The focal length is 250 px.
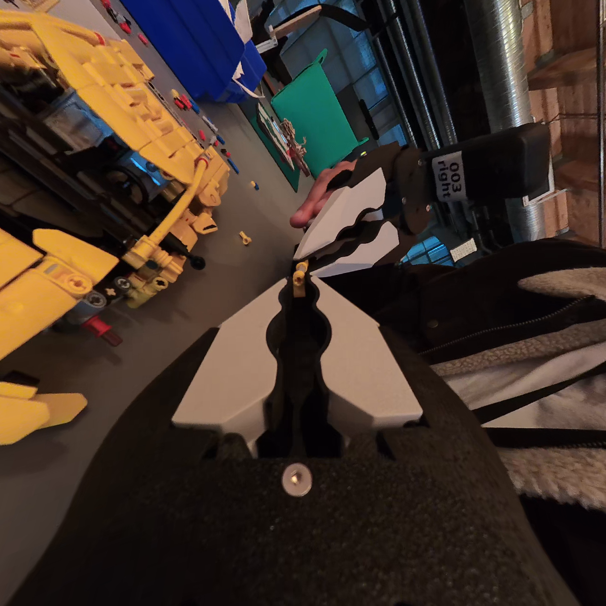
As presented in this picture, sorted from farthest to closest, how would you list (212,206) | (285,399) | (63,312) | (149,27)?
(149,27), (285,399), (212,206), (63,312)

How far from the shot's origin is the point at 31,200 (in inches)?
3.41

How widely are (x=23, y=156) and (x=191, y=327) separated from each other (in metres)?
0.112

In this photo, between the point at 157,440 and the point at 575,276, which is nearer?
the point at 157,440

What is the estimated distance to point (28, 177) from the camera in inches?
3.57

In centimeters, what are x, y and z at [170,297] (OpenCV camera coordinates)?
(-9.0, -0.4, 17.2)

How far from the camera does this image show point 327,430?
0.211 metres

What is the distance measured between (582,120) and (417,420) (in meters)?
4.835

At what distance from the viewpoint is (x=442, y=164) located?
216 millimetres

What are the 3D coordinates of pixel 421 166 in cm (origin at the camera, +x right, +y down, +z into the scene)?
(10.4, -12.0, 22.3)

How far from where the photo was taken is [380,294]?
1.306 ft

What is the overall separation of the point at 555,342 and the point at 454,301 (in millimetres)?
110

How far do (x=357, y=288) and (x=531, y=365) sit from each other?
0.220 m

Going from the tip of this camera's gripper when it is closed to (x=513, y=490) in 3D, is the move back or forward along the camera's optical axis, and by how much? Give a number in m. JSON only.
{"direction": "back", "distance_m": 0.100}

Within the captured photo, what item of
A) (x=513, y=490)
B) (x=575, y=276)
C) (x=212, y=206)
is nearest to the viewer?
(x=513, y=490)

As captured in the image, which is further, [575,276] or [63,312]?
[575,276]

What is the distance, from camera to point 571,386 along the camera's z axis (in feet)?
0.770

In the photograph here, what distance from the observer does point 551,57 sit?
2.910 m

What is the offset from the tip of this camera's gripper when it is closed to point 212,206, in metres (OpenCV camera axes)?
(-0.065, -0.055, 0.029)

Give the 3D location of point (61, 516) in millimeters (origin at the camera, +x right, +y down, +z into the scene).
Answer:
(-84, 74, 88)

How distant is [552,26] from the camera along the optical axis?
2763mm

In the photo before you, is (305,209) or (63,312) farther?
(305,209)

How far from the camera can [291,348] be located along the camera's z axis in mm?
254

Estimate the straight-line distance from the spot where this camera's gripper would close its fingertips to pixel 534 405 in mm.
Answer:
257

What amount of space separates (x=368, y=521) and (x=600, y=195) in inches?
158.61

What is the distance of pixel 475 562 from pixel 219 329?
0.085 metres

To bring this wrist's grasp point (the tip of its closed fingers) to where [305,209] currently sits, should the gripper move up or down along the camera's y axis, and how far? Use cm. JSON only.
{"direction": "up", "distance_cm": 6.2}
